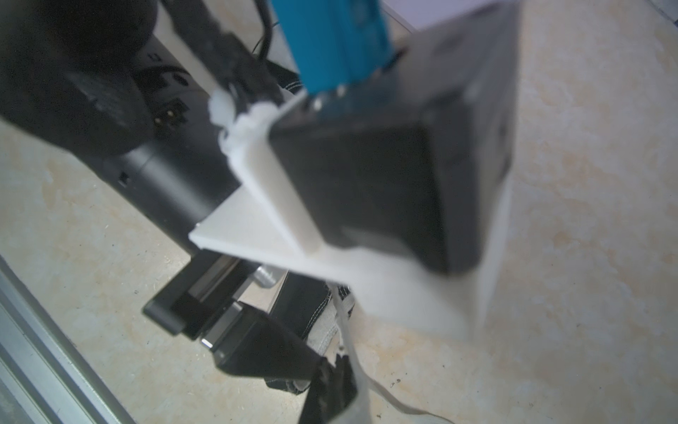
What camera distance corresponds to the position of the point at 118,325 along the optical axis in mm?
237

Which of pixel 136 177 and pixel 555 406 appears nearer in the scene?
pixel 136 177

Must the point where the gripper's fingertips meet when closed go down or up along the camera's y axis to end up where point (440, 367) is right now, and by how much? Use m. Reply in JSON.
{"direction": "down", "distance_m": 0.085}

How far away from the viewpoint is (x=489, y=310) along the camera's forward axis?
0.241 meters

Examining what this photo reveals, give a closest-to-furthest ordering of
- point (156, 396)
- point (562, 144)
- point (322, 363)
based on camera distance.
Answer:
1. point (322, 363)
2. point (156, 396)
3. point (562, 144)

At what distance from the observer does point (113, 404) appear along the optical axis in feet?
0.751

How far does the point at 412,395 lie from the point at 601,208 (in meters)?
0.271

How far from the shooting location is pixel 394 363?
0.770ft

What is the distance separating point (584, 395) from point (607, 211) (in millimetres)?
178

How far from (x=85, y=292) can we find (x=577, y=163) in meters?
0.532

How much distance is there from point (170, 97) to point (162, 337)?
0.235 metres

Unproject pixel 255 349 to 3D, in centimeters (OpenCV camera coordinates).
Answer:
(-2.9, 4.4, 8.7)

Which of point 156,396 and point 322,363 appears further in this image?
point 156,396

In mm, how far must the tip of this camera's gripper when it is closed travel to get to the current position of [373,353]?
162

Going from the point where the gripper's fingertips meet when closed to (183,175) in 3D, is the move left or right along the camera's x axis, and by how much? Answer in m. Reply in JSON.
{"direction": "left", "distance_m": 0.057}

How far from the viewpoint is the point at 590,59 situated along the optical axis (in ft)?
0.882

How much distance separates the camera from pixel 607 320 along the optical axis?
0.795ft

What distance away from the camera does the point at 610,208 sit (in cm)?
25.4

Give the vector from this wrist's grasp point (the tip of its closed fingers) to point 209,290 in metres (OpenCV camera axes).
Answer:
(-0.045, -0.028, -0.010)

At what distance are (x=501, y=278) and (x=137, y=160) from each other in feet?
0.987

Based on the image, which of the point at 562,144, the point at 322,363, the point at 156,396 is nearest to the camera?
the point at 322,363

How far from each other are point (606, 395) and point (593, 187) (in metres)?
0.197

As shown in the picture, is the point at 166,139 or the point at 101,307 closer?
the point at 166,139

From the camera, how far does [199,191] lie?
9.0 centimetres

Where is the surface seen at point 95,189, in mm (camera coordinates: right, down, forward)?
(-251, -31, 249)

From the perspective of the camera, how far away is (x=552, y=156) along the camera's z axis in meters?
0.259

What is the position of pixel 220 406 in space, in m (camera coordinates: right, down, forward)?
(-0.111, 0.168, 0.231)
